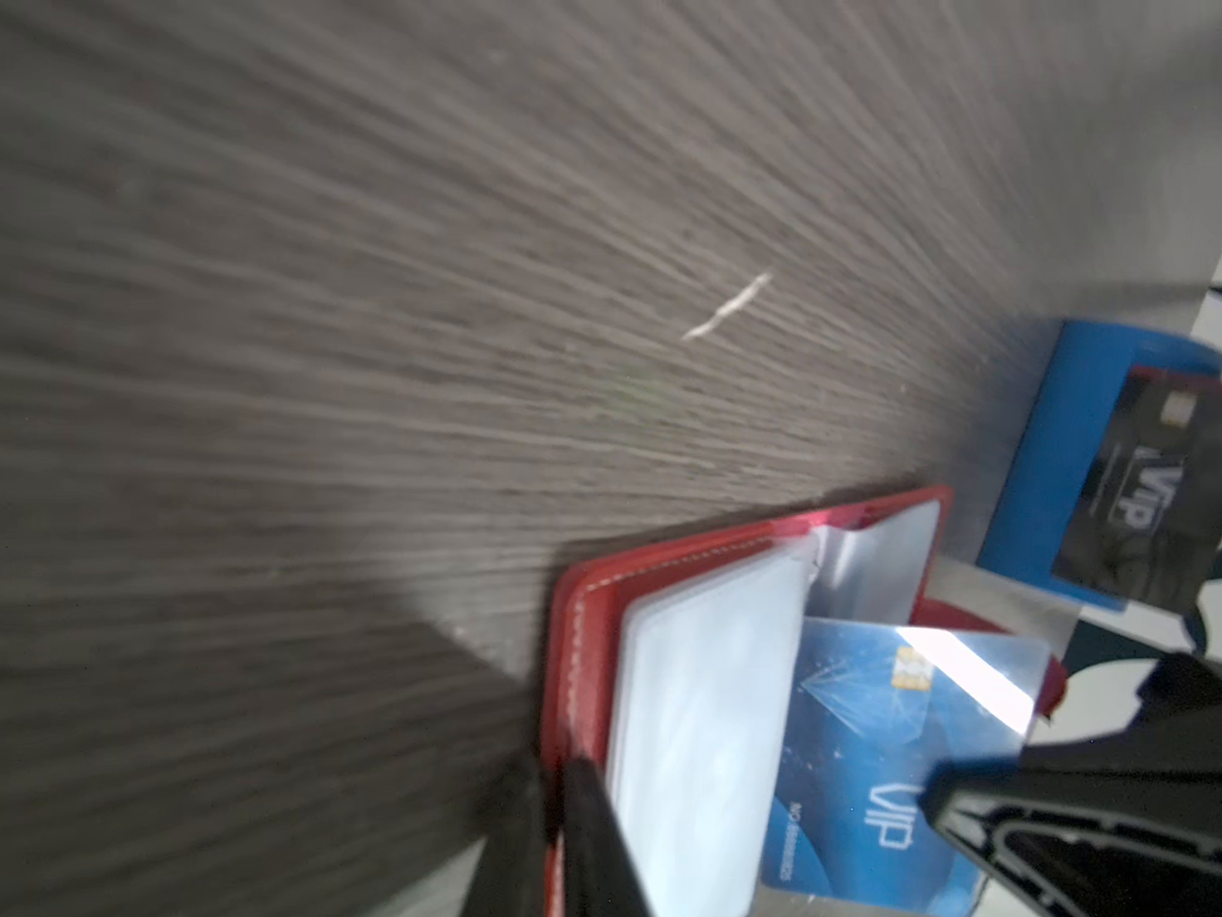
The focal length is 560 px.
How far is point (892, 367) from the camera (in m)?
0.137
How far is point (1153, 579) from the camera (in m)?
0.217
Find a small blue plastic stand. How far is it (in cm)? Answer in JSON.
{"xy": [1061, 448], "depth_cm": 22.3}
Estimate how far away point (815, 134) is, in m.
0.094
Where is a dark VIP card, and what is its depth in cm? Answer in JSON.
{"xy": [1148, 492], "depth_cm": 21.7}
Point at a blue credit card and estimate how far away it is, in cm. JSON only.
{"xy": [871, 761], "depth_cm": 13.2}
